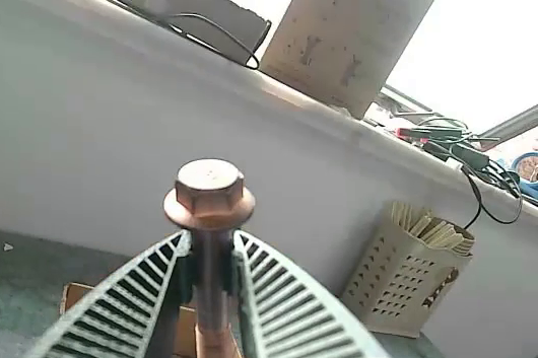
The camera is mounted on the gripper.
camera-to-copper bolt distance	11.8cm
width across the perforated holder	13.9cm
